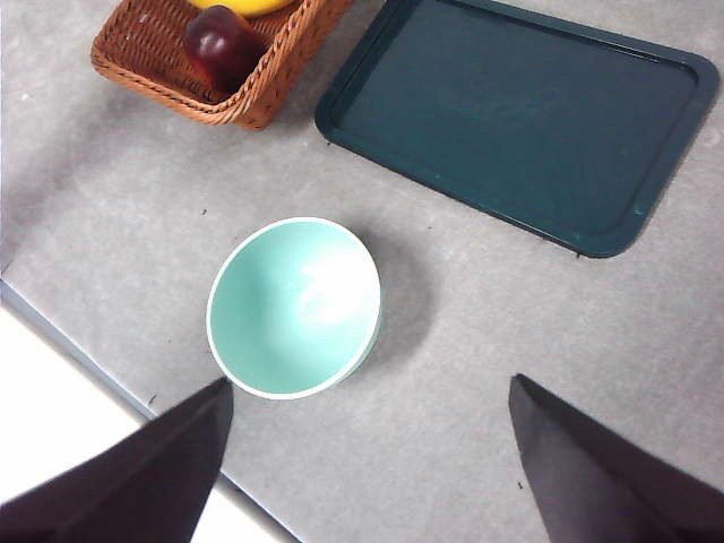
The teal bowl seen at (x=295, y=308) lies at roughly 0.39 m from the camera.
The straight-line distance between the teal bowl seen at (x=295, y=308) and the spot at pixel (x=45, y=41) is 0.47 m.
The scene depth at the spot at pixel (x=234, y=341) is 0.37 m.
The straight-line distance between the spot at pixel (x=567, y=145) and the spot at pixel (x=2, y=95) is 0.60 m.
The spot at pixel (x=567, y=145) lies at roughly 0.36 m from the camera.
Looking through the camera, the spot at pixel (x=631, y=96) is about 0.36 m away.
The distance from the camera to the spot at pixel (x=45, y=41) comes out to 0.58 m.
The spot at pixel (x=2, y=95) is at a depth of 0.57 m.
